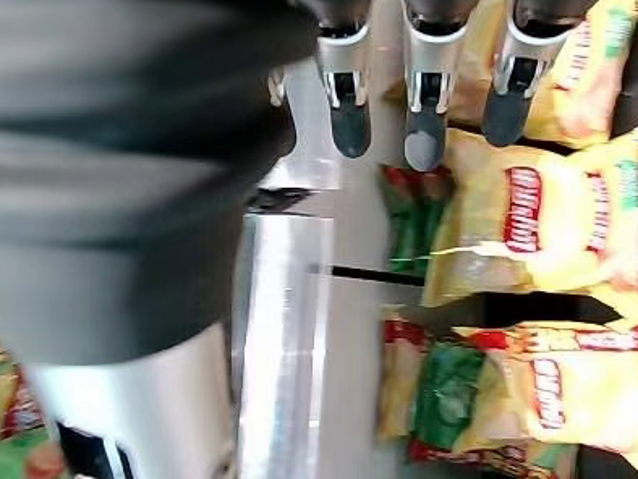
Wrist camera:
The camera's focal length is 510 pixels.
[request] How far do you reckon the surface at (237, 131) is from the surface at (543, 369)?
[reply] It's about 47.4 centimeters.
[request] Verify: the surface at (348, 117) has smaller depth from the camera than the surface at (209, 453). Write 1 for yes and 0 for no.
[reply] 0
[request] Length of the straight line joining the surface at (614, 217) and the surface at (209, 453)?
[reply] Approximately 50.0 centimeters.
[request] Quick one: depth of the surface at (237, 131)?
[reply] Maybe 5.9 centimeters.
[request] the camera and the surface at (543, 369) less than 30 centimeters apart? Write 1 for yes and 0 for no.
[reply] 0
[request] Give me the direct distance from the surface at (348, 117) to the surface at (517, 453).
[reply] I'd say 41.7 centimeters.
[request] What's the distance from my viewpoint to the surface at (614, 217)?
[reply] 47.4 centimeters.
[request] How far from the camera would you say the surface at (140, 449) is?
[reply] It's 6.9 centimeters away.
